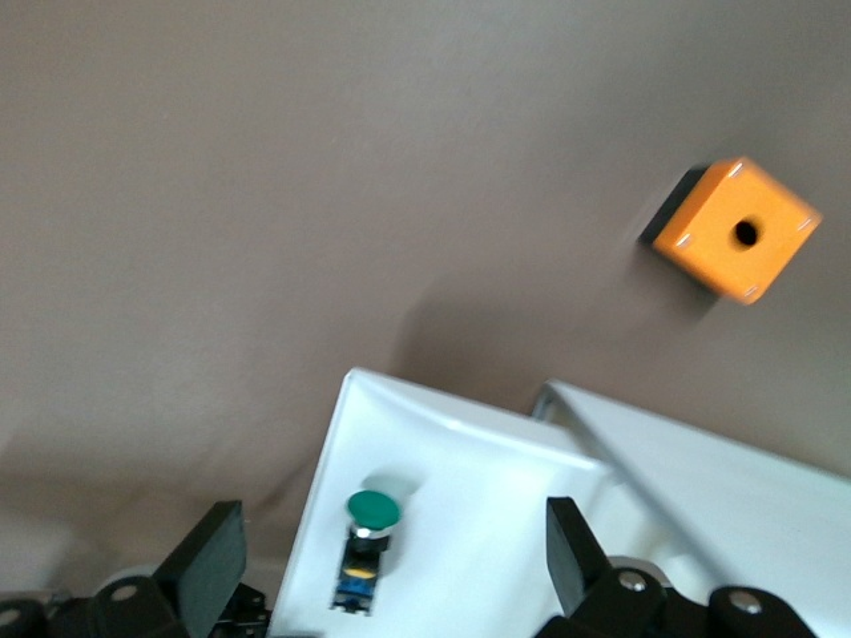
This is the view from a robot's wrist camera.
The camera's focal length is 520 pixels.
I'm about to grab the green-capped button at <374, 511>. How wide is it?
About 0.9 in.

